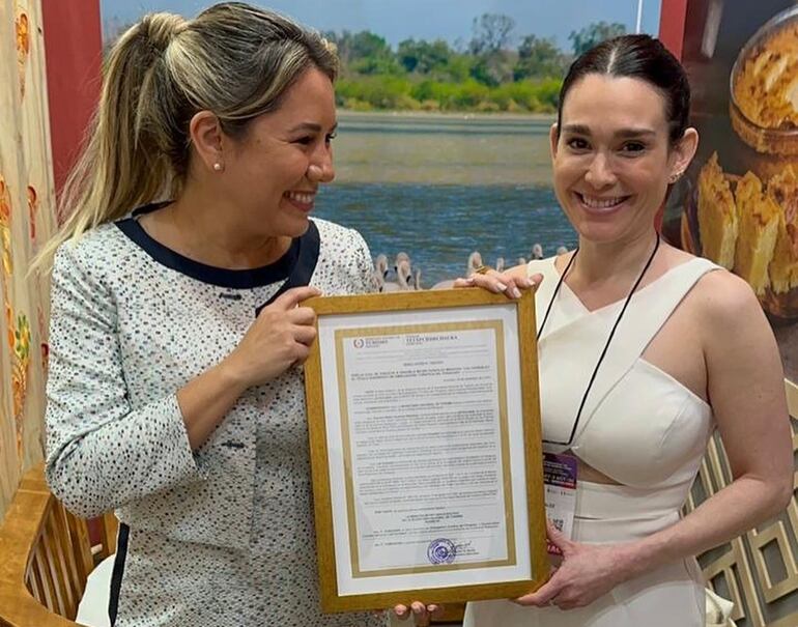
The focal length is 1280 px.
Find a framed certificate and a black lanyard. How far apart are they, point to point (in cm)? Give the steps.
Framed certificate: at (426, 450), depth: about 143.0 cm
Black lanyard: at (605, 345), depth: about 150.4 cm
Gap across the image: about 24.1 cm
Depth gap = 150.4 - 143.0 = 7.4 cm
Total distance = sqrt(gap across the image^2 + depth gap^2) = sqrt(24.1^2 + 7.4^2) = 25.2 cm
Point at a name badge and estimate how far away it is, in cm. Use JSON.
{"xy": [560, 493], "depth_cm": 150.8}
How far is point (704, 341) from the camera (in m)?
1.46
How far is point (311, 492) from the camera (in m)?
1.42
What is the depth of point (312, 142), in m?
1.37
